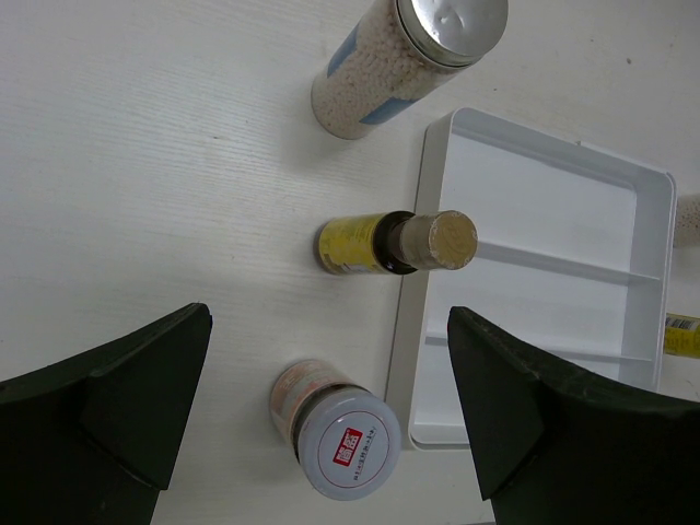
I want to know the distance between the gripper fingertips and the white tray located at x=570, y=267. Answer: around 13.8 inches
Moving forward 8 inches along where it's aimed, does the hand stay short of the squat silver-lidded jar located at x=407, y=46? Answer: no
lateral offset of the squat silver-lidded jar located at x=407, y=46 from the gripper fingers? Answer: right by 1.4 inches
